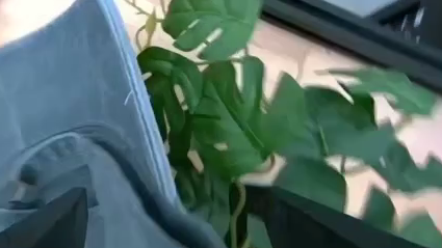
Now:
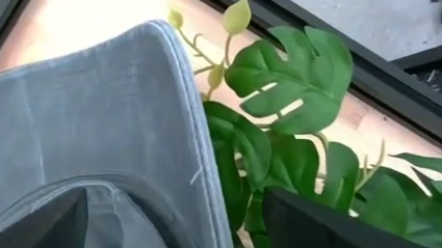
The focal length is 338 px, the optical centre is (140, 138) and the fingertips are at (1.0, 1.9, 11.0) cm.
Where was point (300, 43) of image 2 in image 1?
out of view
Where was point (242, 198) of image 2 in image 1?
[185, 124]
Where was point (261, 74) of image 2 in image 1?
[188, 15]
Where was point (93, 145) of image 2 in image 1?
[60, 104]
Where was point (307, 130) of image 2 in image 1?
[227, 52]
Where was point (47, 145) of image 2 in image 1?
[19, 113]
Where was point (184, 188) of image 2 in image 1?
[126, 114]
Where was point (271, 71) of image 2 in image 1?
[196, 11]
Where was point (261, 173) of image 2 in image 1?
[196, 98]
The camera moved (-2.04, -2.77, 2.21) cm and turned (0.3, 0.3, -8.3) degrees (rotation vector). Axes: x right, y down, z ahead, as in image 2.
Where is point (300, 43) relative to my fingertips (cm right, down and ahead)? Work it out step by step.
In image 1: out of view, so can't triangulate
Depth ≈ 13.3 cm
Right of the camera = (x − centre x) × depth / focal length = (300 − 140) × 13.3 / 338 = 6.3 cm
Down from the camera = (y − centre y) × depth / focal length = (43 − 138) × 13.3 / 338 = -3.7 cm
Offset = (right, down, depth) − fingertips = (6.3, -3.7, 13.3) − (1.0, 1.9, 11.0) = (5.3, -5.6, 2.3) cm
Would closing now pinch that exact spot? no
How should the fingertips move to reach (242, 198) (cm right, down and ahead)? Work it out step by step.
In image 1: (185, 124)
Lens distortion: small
With the camera's turn undone = (185, 124) rotated by (-0.3, -0.3, 8.3) degrees = (185, 132)
Parallax in y = 132 − 198 = -66 px
Pixels from centre = 132 − 138 = -6 px
Depth = (focal length × move down − pixels from centre × move ahead) / parallax = (338 × (-2.77) − (-6) × 2.21) / (-66) = (-936.26 − (-13.26)) / (-66) = -923 / (-66) = 14.0 cm
Right of the camera = (x − centre x) × depth / focal length = (242 − 140) × 14.0 / 338 = 4.2 cm
Down from the camera = (y − centre y) × depth / focal length = (198 − 138) × 14.0 / 338 = 2.5 cm
Offset = (right, down, depth) − fingertips = (4.2, 2.5, 14.0) − (1.0, 1.9, 11.0) = (3.2, 0.6, 3.0) cm
Would closing now pinch that exact spot? no
